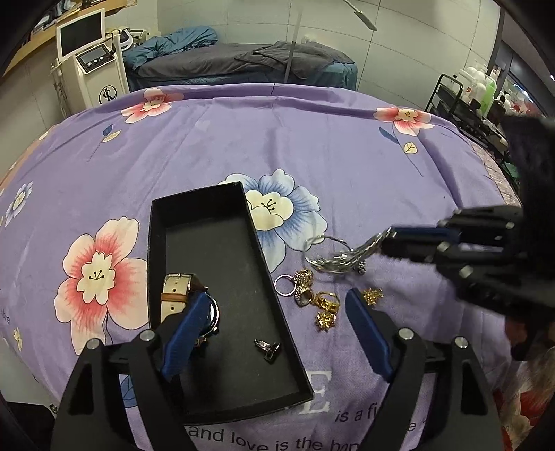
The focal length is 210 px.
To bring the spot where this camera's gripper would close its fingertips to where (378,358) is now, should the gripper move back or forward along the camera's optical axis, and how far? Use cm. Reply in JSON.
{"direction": "back", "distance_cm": 6.1}

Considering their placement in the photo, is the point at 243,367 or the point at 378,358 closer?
the point at 378,358

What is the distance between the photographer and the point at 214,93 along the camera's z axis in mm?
389

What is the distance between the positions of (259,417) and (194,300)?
0.110m

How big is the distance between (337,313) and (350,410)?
0.091 meters

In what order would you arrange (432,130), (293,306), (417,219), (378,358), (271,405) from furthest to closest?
(432,130) → (417,219) → (293,306) → (271,405) → (378,358)

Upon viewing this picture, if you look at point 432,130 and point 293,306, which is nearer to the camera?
point 293,306

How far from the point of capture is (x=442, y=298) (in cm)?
17.1

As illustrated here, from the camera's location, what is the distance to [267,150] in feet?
0.985

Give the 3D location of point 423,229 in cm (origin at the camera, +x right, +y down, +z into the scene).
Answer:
(10.7, -0.4, 13.0)

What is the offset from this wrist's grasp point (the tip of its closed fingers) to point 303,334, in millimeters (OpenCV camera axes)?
(22, 49, 33)

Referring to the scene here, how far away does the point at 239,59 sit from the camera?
68.1 cm

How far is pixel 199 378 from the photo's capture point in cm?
13.3

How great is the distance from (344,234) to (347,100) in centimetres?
38.3

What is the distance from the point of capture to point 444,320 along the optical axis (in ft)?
0.511

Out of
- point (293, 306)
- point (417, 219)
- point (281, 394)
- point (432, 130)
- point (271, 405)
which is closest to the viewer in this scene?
point (271, 405)

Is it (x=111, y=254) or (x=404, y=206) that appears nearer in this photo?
(x=111, y=254)

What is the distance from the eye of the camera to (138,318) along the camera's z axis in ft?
0.493

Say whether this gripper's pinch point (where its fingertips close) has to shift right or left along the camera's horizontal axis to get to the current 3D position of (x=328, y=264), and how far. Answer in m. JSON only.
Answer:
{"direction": "right", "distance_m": 0.049}

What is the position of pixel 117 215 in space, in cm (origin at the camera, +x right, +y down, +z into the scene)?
(-20.4, -2.6, 21.4)

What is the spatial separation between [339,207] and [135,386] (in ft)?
0.811

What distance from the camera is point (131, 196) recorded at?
0.232 meters

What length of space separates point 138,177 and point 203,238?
16.1 centimetres

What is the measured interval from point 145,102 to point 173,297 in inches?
21.52

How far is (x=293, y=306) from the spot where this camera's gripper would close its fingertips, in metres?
0.056

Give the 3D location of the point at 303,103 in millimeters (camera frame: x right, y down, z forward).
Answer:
(54, -273, 376)

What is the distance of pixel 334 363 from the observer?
0.148 m
